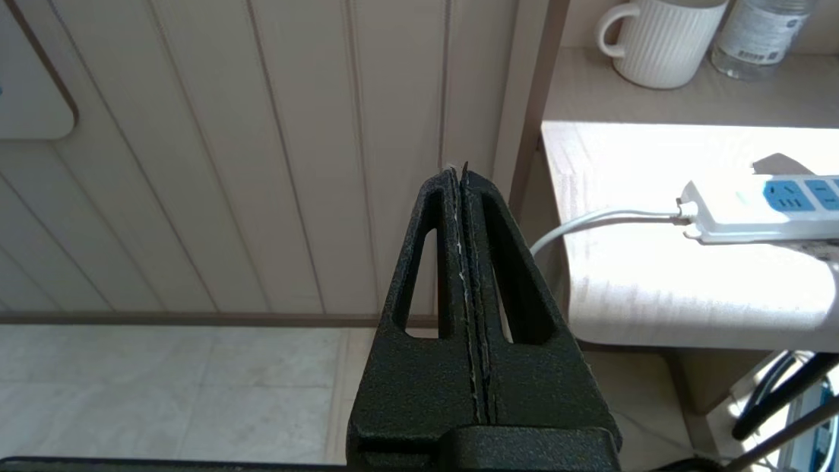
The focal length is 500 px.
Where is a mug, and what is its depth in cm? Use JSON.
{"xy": [661, 49], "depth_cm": 50.2}
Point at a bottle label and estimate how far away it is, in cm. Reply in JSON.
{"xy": [759, 32], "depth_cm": 50.9}
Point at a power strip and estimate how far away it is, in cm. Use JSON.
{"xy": [756, 208], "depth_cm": 38.5}
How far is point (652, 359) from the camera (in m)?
1.070
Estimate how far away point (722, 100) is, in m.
0.526
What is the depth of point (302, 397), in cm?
100.3
